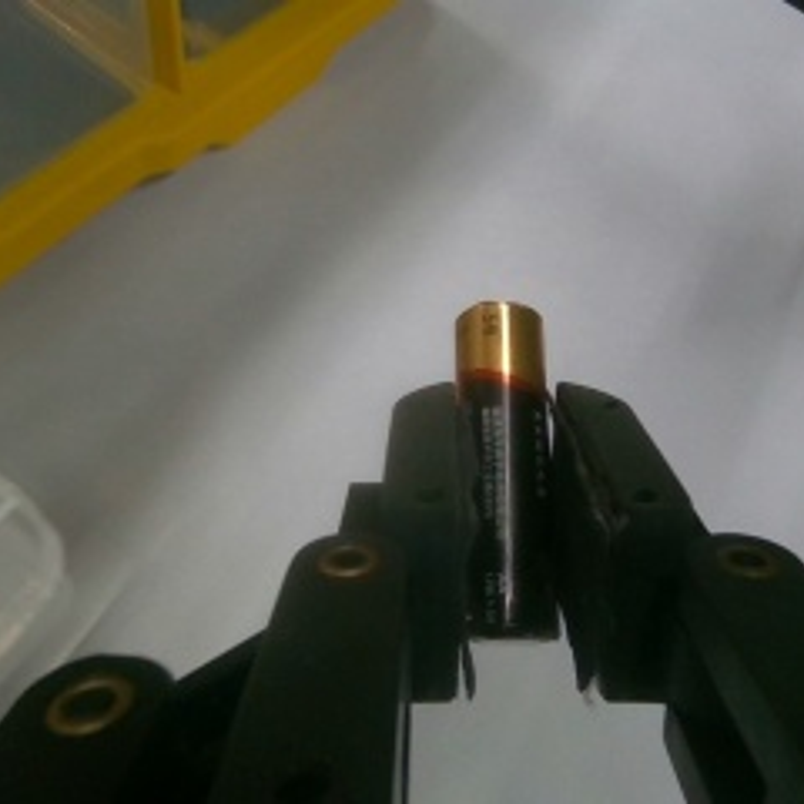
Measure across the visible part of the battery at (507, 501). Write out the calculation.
Real size ≈ 4.2 cm
Opposite edges: (499, 302), (514, 637)
Size in pixels = √((514 − 499)² + (637 − 302)²) = 335 px
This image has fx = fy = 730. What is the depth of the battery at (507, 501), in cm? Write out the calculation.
Depth = focal length × real size / size in pixels = 730 × 4.2 / 335 = 9.2 cm
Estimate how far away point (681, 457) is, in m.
0.24
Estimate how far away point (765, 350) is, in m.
0.26
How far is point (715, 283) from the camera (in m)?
0.27
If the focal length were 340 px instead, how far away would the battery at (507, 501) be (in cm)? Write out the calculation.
Depth = focal length × real size / size in pixels = 340 × 4.2 / 335 = 4.3 cm
